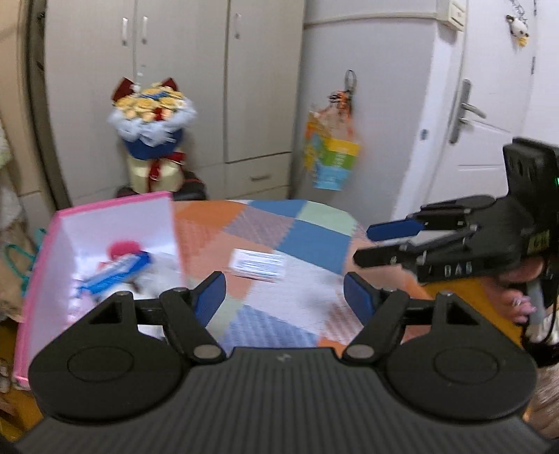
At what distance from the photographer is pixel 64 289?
270mm

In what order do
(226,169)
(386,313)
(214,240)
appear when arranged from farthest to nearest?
(226,169), (214,240), (386,313)

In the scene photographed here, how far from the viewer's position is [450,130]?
66.6cm

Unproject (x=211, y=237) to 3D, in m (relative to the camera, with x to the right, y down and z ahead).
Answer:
(-0.131, 0.039, 0.472)

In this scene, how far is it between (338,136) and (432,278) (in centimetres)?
74.0

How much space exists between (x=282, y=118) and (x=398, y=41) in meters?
0.648

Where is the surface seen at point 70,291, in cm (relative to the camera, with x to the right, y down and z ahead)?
(-32.3, 11.6, 28.8)

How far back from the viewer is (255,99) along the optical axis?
3.320 feet

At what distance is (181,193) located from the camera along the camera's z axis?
2.761 feet

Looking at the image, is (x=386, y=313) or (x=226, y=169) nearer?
(x=386, y=313)

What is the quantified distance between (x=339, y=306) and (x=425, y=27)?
0.721m

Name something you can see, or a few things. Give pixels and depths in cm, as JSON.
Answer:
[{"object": "colourful bag", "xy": [330, 154], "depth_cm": 81.6}, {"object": "white-and-blue tissue packet", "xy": [258, 264], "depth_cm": 39.0}, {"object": "white door", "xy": [489, 105], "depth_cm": 68.5}]

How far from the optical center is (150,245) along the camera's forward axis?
40.5 cm

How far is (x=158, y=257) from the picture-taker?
0.361 meters

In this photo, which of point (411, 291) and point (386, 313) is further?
point (411, 291)

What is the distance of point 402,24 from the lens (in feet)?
1.803

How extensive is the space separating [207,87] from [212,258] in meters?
0.738

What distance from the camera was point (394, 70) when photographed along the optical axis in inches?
25.09
